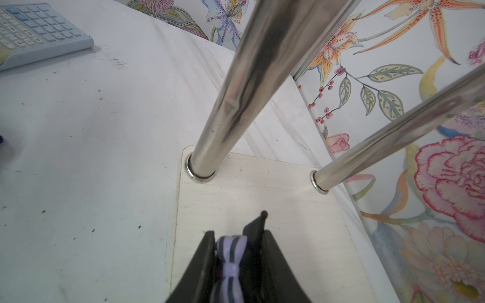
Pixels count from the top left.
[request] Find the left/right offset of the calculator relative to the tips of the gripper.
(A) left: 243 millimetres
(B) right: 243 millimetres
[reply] (A)
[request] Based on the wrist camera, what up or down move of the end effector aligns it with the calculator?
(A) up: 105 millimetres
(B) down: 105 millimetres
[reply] (A)
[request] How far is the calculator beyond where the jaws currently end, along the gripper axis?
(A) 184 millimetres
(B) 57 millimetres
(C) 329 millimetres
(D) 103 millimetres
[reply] (A)
